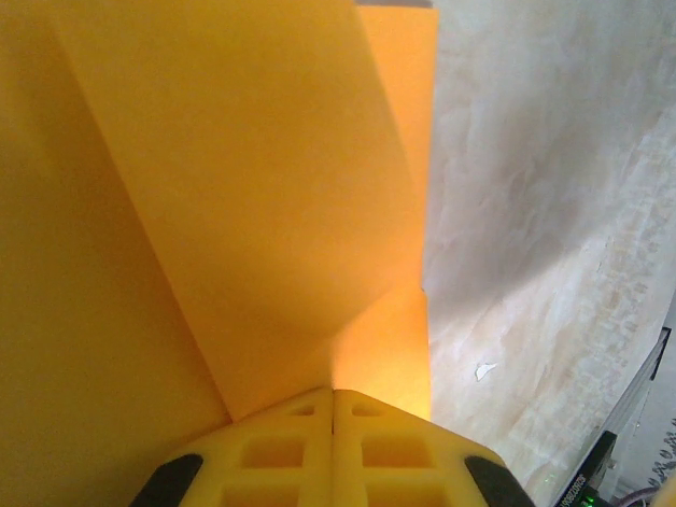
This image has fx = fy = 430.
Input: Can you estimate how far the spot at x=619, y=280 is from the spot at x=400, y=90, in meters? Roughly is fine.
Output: Approximately 0.25 m
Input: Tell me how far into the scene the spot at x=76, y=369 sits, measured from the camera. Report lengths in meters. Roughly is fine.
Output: Approximately 0.05 m
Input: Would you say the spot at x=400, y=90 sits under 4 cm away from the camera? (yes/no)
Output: No
